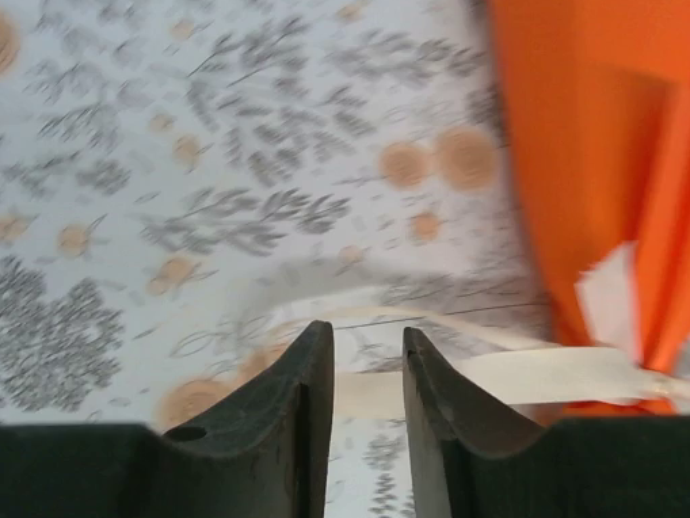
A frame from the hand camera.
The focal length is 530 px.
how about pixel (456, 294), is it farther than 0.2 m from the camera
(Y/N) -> Y
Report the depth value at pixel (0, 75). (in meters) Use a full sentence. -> The distance from the camera to pixel (0, 75) is 0.255 m.
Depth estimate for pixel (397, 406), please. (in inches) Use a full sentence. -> In camera coordinates, pixel (397, 406) has a depth of 11.0 in.
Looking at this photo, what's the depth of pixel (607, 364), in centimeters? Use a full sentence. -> Seen from the camera, pixel (607, 364) lies at a depth of 25.1 cm.
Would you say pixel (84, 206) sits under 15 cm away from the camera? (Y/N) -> N
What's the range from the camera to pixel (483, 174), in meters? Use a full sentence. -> Measured from the camera, pixel (483, 174) is 0.327 m away.
